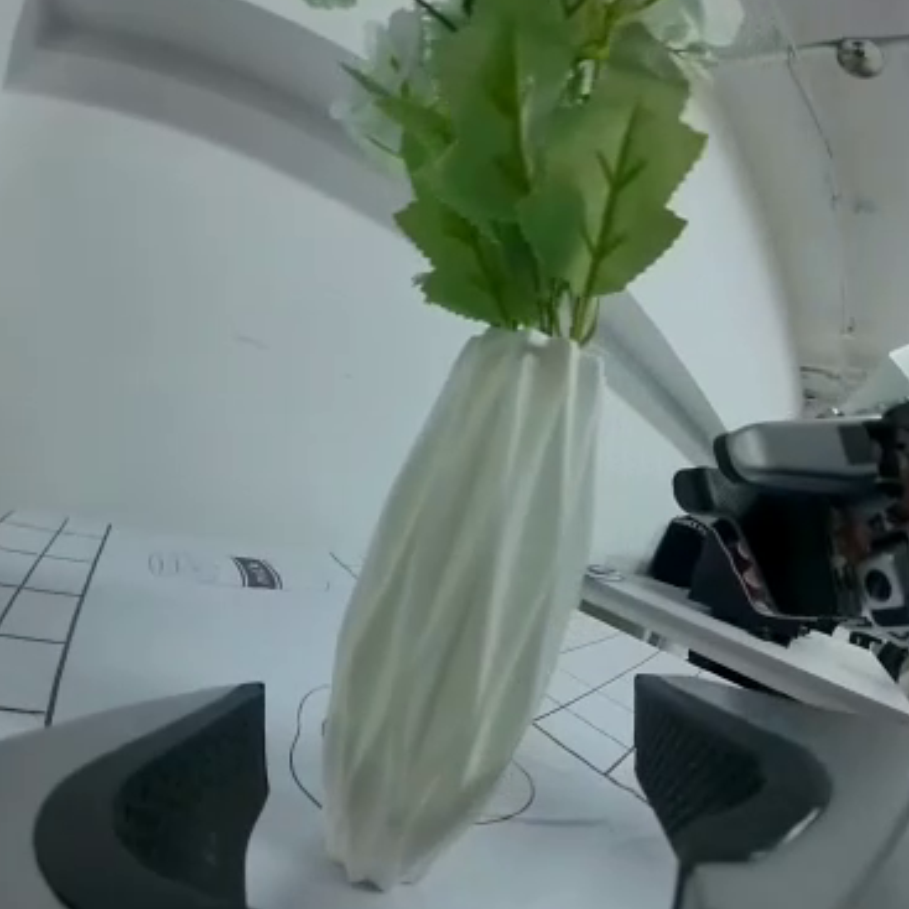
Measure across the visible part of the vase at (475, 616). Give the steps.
True span ≈ 6.2 cm
Endpoints: (361, 574), (558, 647)
Apparent span = √((558 - 361)² + (647 - 574)²) = 210 px
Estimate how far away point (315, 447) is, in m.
0.608
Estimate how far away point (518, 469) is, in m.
0.097
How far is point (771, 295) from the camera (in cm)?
168.1
